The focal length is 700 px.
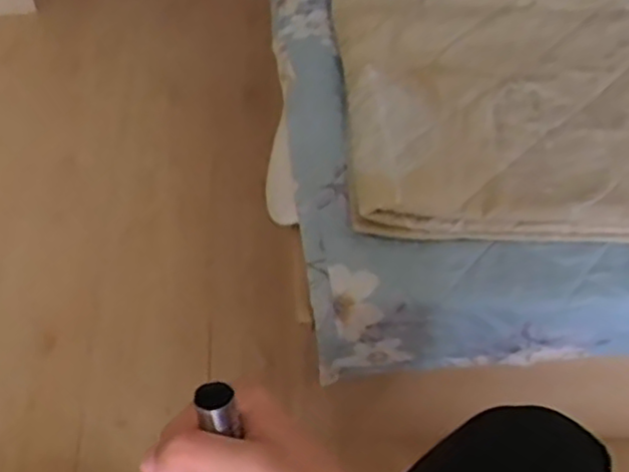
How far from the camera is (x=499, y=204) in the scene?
2.746 ft

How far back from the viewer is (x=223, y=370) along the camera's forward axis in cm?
118.8

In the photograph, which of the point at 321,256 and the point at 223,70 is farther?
the point at 223,70

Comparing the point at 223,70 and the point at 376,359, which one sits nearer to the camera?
the point at 376,359

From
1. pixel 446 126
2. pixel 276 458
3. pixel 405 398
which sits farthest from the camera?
pixel 405 398

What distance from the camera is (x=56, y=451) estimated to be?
3.347 ft

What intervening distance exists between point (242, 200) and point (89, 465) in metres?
0.604

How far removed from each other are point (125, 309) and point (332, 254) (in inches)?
21.06

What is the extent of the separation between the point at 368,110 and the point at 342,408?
0.488 metres

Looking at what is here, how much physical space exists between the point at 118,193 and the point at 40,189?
0.160 m

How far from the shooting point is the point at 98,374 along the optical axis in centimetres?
111.9

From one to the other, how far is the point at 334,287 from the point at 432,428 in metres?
0.426

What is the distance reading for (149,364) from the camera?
1160 millimetres

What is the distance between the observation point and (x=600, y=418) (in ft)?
3.542

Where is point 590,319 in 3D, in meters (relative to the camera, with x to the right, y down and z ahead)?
(0.302, 0.097, 0.853)

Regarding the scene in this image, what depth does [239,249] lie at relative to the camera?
52.19 inches

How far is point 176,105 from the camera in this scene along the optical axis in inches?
66.22

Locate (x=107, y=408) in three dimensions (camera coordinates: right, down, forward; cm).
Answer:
(-33.6, 28.1, 108.4)

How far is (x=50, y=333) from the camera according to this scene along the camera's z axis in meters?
1.145

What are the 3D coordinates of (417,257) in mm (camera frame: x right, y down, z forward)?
(114, 27, 847)

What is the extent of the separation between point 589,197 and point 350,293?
0.286m

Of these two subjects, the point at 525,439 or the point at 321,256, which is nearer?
the point at 525,439

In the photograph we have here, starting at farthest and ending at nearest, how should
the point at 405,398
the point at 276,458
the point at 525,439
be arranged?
1. the point at 405,398
2. the point at 525,439
3. the point at 276,458
